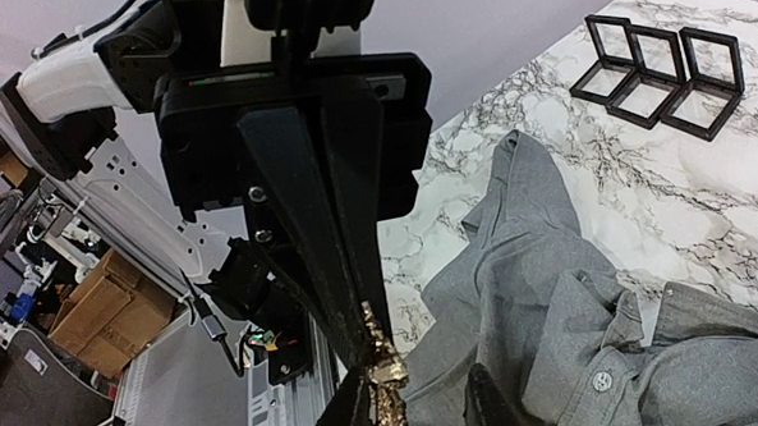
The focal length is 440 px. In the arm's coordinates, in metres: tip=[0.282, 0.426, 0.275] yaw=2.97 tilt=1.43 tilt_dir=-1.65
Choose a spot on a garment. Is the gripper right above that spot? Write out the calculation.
Garment: pixel (532, 306)
Where the gripper would land: (416, 382)
Gap right in the image ≈ -0.022 m, after correcting for the viewing angle (in raw pixels, the point is right of the landing spot)
Gap up in the image ≈ 0.160 m
Image right, in the arm's axes = (cos(yaw), sin(yaw)) = (cos(2.97), sin(2.97)) = (-0.985, 0.171)
Image up, in the arm's axes = (-sin(yaw), cos(yaw)) = (-0.171, -0.985)
Move = gap right * image right + gap up * image up = -0.022 * (-0.985, 0.171) + 0.160 * (-0.171, -0.985) = (-0.006, -0.161) m
New position = tip + move = (0.282, 0.426) + (-0.006, -0.161) = (0.276, 0.265) m
Length of the move = sqrt((-0.006)^2 + (-0.161)^2) = 0.161 m
Lined up (within 0.02 m)? 0.161 >= 0.02, so no
